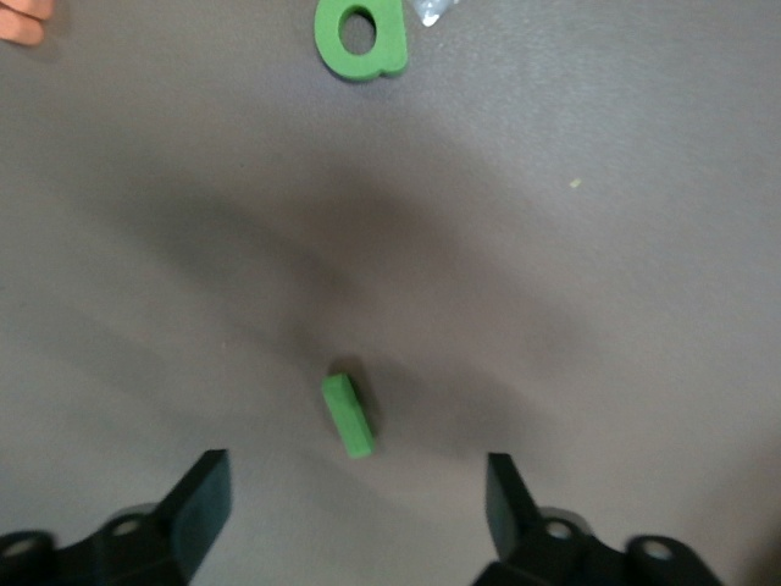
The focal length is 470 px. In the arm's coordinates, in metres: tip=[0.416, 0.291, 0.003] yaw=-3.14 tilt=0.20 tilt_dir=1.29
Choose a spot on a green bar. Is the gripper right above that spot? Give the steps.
Green bar: at (348, 415)
Going straight down, the gripper lands at: (364, 452)
Offset right in the image ≈ -0.005 m
Offset up in the image ≈ 0.015 m
Image right, in the arm's axes = (cos(yaw), sin(yaw)) = (cos(-3.14), sin(-3.14)) = (-1.000, -0.002)
Image up, in the arm's axes = (-sin(yaw), cos(yaw)) = (0.002, -1.000)
Move = offset right · image right + offset up · image up = -0.005 · (-1.000, -0.002) + 0.015 · (0.002, -1.000) = (0.005, -0.015) m
Goal = tip + move = (0.416, 0.291) + (0.005, -0.015) = (0.421, 0.276) m
Length of the move = √(0.005² + (-0.015)²) = 0.016 m
Lined up (within 0.02 m)? 0.016 < 0.02, so yes
